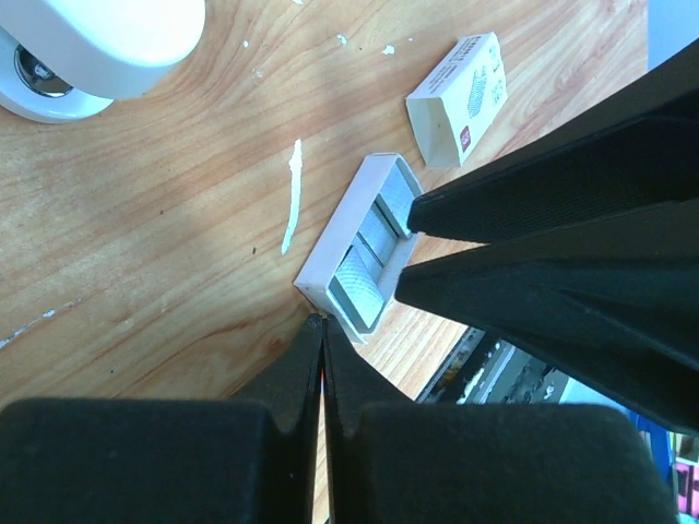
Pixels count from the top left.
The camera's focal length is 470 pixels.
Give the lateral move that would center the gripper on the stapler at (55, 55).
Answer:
1.4 in left
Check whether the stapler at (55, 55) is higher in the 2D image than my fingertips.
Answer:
yes
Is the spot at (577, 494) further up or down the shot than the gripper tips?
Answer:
down
